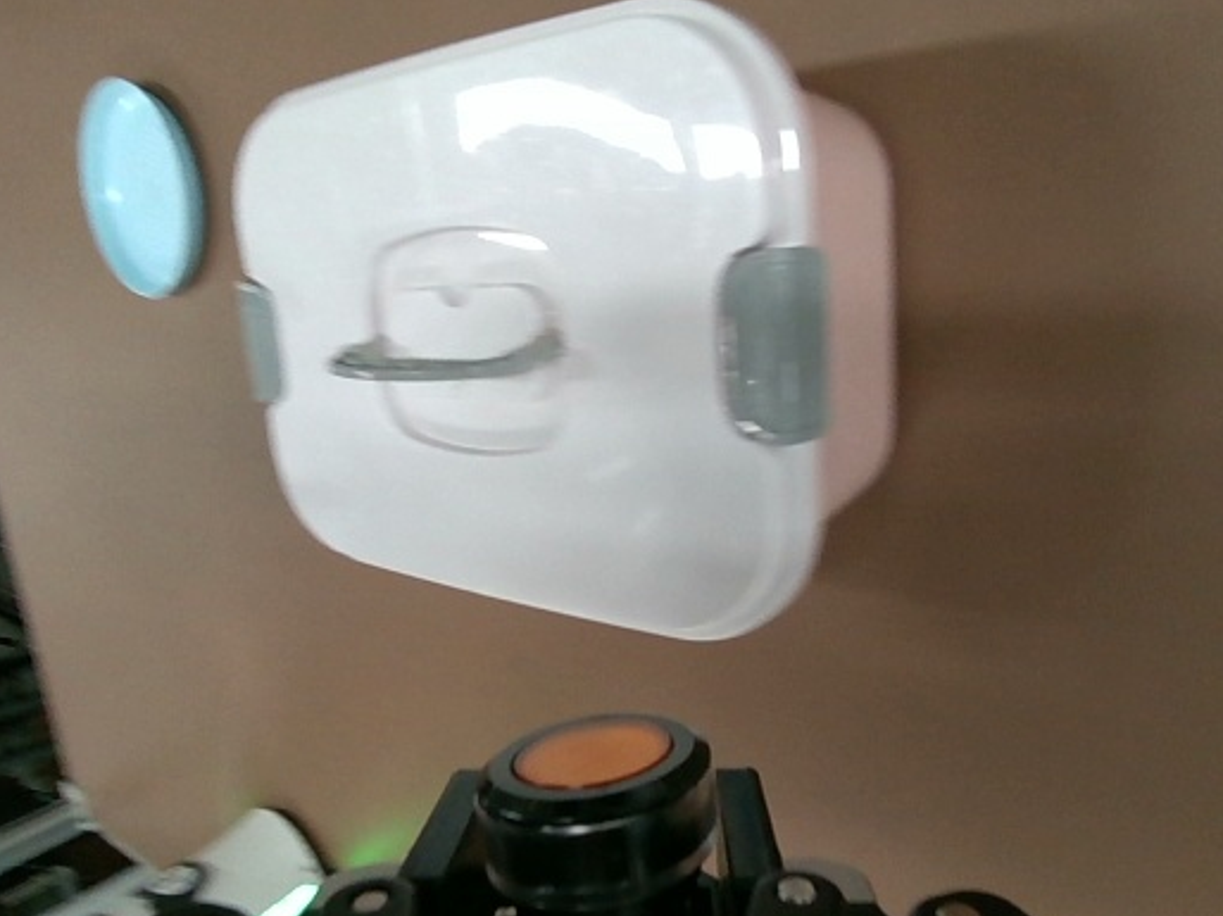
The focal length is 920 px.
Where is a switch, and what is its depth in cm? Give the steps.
Location: (596, 798)
Opposite edges: (477, 813), (715, 813)
Size in pixels = 715 - 477 = 238 px
Real size: about 3.4 cm
Distance from the camera = focal length * real size / size in pixels = 920 * 3.4 / 238 = 13.1 cm
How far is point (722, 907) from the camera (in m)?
0.14
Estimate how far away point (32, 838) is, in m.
1.42
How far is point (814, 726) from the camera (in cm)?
52.6
